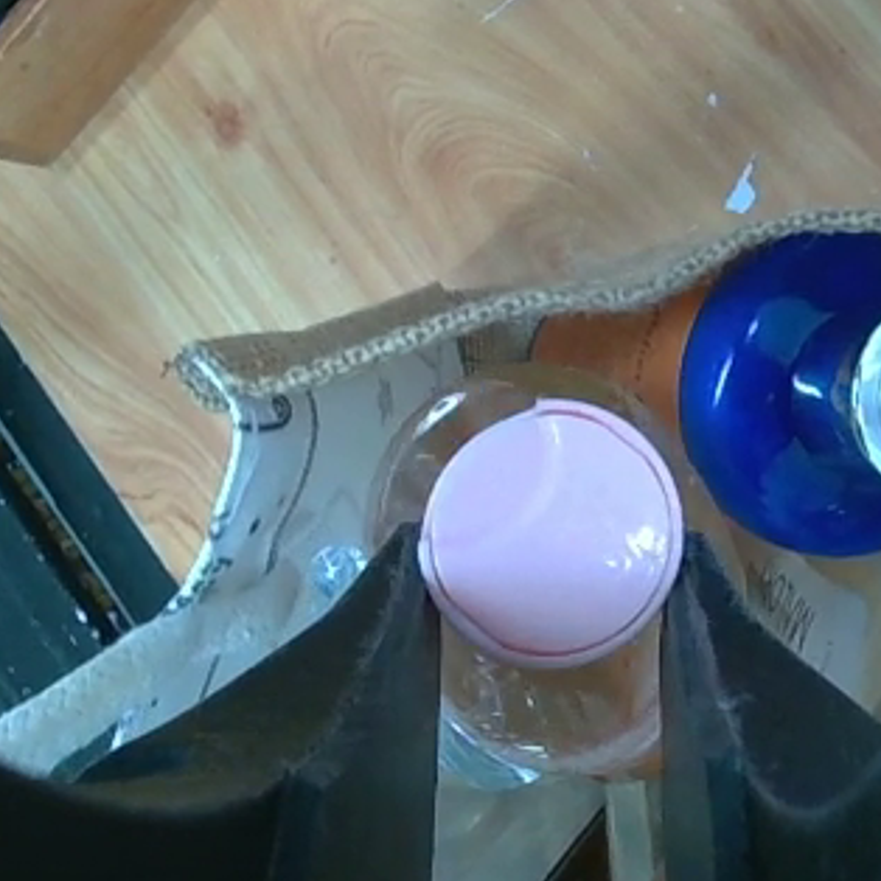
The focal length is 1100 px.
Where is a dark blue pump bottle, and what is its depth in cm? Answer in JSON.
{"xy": [778, 335], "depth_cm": 16.7}
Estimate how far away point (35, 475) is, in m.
0.395
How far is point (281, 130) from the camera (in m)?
0.352
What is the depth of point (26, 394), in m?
0.393
